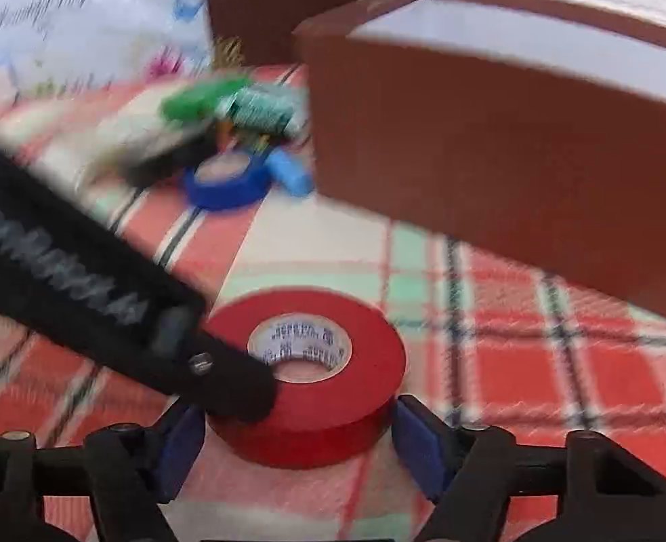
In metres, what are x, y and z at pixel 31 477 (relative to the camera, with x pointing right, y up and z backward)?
(-0.049, -0.034, -0.066)

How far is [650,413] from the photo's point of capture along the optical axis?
6.76 inches

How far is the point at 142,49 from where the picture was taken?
542mm

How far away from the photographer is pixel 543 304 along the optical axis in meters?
0.222

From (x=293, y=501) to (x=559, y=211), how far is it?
159 mm

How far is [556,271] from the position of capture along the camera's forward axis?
226mm

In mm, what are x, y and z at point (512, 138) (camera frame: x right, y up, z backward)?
(75, 55, -194)

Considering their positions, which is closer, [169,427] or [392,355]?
[169,427]

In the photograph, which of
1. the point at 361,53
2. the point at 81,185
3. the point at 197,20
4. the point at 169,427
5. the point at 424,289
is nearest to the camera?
the point at 169,427

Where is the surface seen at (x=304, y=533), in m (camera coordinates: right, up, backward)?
(-0.008, -0.084, -0.146)

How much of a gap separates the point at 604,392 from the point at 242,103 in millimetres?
313

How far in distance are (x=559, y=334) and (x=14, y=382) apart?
0.259 m

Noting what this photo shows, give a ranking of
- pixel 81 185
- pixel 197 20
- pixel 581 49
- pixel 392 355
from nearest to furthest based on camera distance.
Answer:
pixel 392 355, pixel 581 49, pixel 81 185, pixel 197 20

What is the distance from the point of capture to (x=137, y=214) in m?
0.318

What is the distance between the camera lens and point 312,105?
0.249 metres

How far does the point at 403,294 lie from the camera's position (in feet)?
0.786

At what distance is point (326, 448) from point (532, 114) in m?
0.146

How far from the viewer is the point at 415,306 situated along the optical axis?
232mm

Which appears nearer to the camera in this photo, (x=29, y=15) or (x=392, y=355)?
(x=392, y=355)

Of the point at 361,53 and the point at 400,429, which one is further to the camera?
the point at 361,53

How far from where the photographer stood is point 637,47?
0.275 meters

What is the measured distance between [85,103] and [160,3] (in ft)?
0.507

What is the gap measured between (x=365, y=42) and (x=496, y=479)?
190mm
